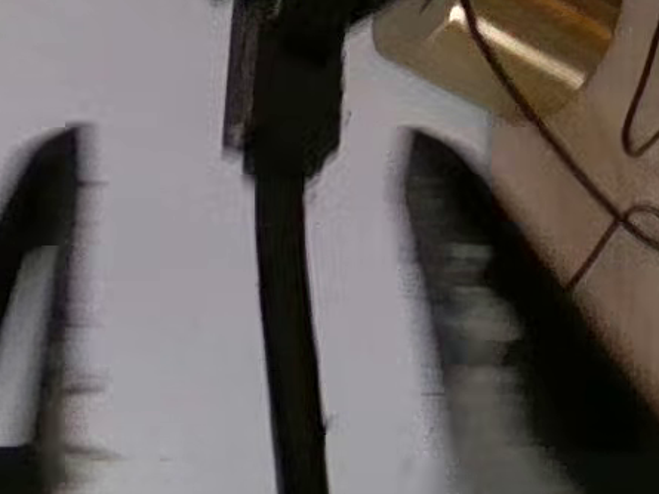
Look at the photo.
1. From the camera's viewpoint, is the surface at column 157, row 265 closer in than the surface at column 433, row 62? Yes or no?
Yes
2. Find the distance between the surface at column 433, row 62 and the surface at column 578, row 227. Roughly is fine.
5 inches
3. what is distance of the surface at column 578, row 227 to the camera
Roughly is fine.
23 inches
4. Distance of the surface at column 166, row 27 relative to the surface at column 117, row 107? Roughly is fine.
3 inches
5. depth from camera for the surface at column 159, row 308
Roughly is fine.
21 inches
